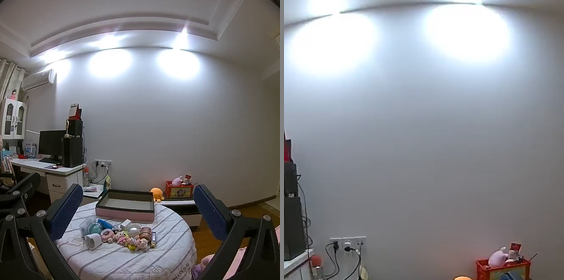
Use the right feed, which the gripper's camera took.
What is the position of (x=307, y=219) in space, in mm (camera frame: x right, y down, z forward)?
(-780, 516, 1566)

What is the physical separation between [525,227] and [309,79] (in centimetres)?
188.5

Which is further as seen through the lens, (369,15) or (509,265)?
(369,15)

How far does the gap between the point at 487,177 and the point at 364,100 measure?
3.236ft

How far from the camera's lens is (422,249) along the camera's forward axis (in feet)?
5.209

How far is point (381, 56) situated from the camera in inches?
73.06

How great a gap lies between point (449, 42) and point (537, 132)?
928 mm

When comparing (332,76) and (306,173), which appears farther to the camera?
(332,76)

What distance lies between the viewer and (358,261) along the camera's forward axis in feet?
4.971

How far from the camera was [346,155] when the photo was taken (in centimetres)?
167.6

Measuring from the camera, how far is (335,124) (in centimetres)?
171.8

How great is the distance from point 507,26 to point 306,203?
6.906 ft

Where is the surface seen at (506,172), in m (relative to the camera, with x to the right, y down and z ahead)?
(0.576, 0.205, 1.745)

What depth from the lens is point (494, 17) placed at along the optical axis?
2.021 metres

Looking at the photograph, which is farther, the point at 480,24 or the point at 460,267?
the point at 480,24

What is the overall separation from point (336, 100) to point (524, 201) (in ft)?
4.900

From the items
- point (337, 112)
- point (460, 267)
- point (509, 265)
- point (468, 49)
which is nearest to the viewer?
point (509, 265)

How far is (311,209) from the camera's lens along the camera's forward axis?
158.3cm

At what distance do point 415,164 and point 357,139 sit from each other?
42.0 centimetres

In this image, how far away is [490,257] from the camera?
1498 millimetres

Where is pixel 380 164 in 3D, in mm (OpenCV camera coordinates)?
(-281, 156, 1683)

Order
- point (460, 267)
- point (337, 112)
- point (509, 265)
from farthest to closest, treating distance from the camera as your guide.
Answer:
point (337, 112), point (460, 267), point (509, 265)

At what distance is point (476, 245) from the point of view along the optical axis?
5.321ft
